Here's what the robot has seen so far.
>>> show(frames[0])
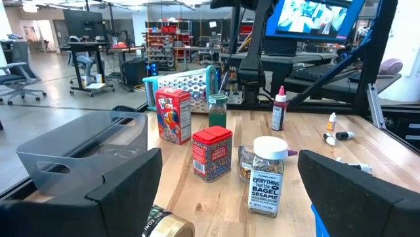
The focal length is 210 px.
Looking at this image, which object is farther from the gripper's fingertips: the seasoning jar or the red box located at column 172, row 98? The red box.
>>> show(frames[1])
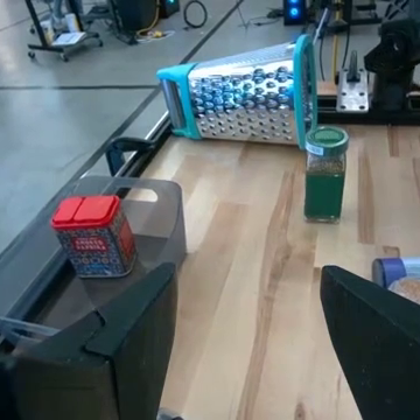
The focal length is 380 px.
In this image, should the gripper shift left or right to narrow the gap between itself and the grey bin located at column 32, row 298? Left.
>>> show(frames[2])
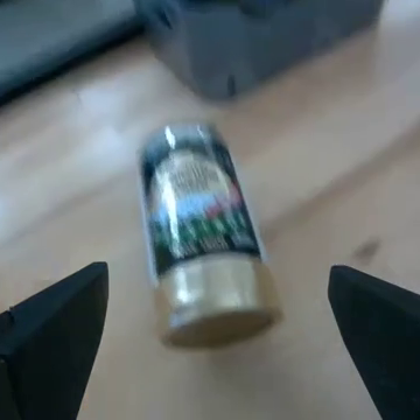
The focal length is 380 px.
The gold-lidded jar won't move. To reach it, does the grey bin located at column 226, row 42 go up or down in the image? Down.
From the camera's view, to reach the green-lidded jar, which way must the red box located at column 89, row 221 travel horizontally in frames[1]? Right.
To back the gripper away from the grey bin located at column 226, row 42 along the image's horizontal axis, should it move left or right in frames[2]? Left.
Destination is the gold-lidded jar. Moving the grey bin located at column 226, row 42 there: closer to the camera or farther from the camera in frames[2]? Closer.
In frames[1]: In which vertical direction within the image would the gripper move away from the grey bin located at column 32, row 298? Up.
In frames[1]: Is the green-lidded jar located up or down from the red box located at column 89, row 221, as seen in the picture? Up.
